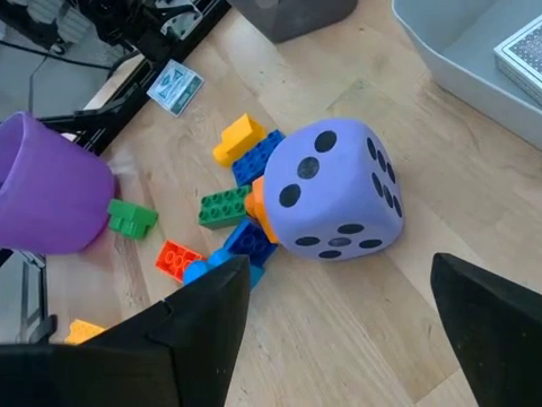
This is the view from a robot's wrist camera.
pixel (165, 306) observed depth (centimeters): 7.3
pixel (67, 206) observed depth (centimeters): 47.8
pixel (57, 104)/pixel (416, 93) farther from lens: pixel (57, 104)
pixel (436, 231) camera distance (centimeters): 25.4
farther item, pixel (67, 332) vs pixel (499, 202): pixel (67, 332)
